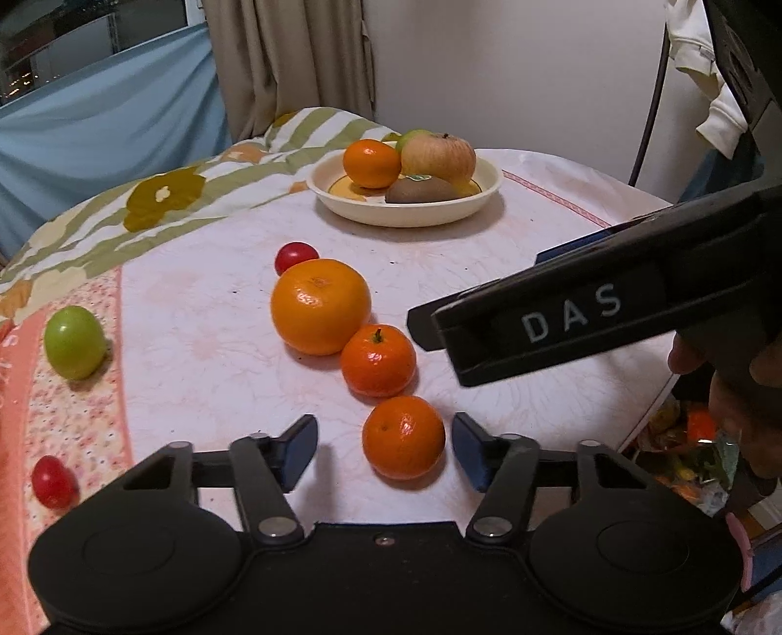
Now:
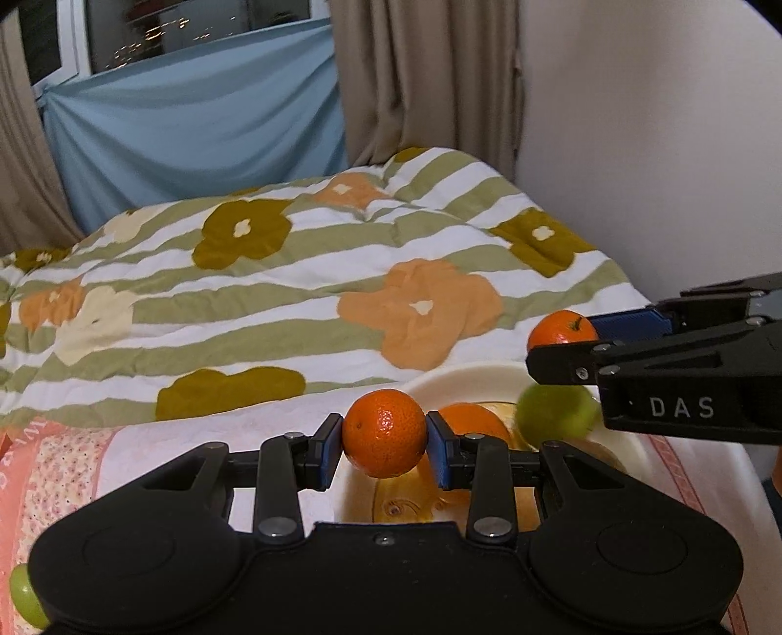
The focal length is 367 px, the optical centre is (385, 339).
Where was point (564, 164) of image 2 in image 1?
[415, 100]
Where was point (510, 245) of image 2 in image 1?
hidden
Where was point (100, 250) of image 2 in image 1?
[31, 259]
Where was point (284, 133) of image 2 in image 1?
[174, 128]
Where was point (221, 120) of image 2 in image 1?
[118, 127]
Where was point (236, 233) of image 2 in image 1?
[158, 199]
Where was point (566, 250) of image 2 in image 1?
hidden
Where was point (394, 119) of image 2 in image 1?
[268, 94]
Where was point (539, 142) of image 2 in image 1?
[392, 89]
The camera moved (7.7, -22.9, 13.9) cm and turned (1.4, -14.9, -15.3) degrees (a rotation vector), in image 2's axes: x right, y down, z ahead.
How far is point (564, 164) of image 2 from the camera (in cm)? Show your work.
In image 1: (415, 100)
Lens distortion: too large to triangulate
Estimated depth ≈ 96.8 cm
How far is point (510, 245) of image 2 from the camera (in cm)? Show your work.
In image 1: hidden, so can't triangulate
Estimated depth ≈ 74.8 cm
